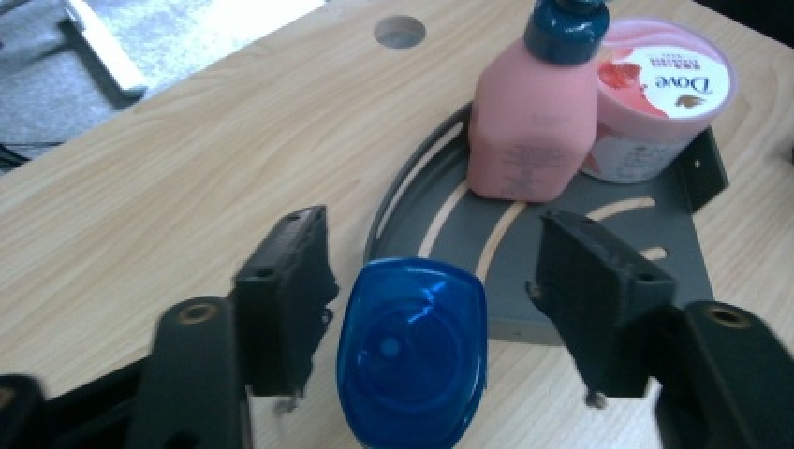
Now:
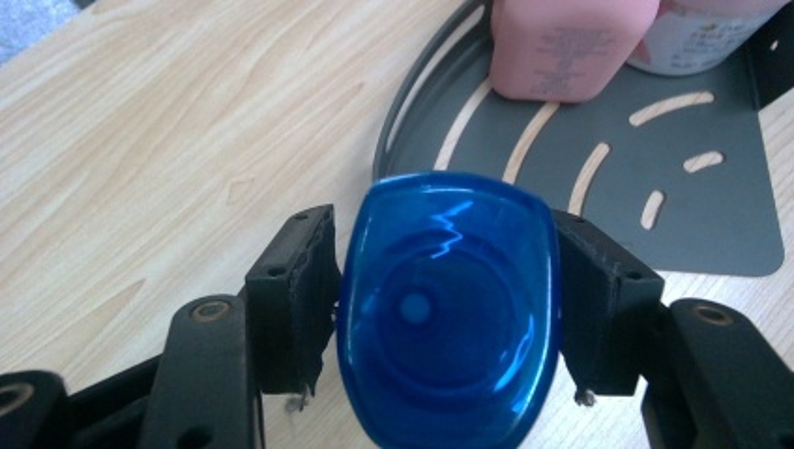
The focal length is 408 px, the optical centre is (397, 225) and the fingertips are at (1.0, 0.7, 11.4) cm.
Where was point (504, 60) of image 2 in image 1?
[477, 168]
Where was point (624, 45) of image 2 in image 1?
[573, 160]
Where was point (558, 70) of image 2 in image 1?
[522, 177]
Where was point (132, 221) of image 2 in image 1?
[142, 291]
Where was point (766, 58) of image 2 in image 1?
[693, 173]
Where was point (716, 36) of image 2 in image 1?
[648, 155]
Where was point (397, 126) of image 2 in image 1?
[387, 218]
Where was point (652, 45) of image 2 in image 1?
[599, 160]
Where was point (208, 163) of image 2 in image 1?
[219, 242]
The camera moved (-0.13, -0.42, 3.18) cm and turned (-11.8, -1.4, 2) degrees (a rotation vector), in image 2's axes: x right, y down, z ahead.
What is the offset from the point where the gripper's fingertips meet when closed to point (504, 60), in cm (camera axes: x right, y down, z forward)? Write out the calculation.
Same point in image 1: (477, 168)
Lens distortion: small
Without the rotation = (477, 168) rotated by (11.8, 1.4, -2) degrees = (488, 75)
Disparity in x = 488 − 504 = -16 px
Pixels from centre = 488 − 397 = 91 px
Depth = (focal length × move right − pixels from centre × move ahead) / disparity = (408 × (-0.13) − 91 × 3.18) / (-16) = (-53.04 − 289.38) / (-16) = -342.42 / (-16) = 21.4 cm
Right of the camera = (x − centre x) × depth / focal length = (504 − 397) × 21.4 / 408 = 5.6 cm
Down from the camera = (y − centre y) × depth / focal length = (60 − 225) × 21.4 / 408 = -8.7 cm
Offset = (right, down, depth) − fingertips = (5.6, -8.7, 21.4) − (1.0, 0.7, 11.4) = (4.6, -9.4, 10.0) cm
Between the fingers? no
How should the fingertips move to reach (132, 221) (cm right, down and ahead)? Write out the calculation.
Same point in image 1: (142, 291)
Lens distortion: small
Without the rotation = (142, 291) rotated by (11.8, 1.4, -2) degrees = (160, 214)
Disparity in x = 160 − 132 = 28 px
Pixels from centre = 160 − 397 = -237 px
Depth = (focal length × move right − pixels from centre × move ahead) / disparity = (408 × (-0.13) − (-237) × 3.18) / 28 = (-53.04 − (-753.66)) / 28 = 700.62 / 28 = 25.0 cm
Right of the camera ≈ -16.4 cm
Down from the camera ≈ -0.2 cm
Offset = (right, down, depth) − fingertips = (-16.4, -0.2, 25.0) − (1.0, 0.7, 11.4) = (-17.4, -0.9, 13.6) cm
Between the fingers? no
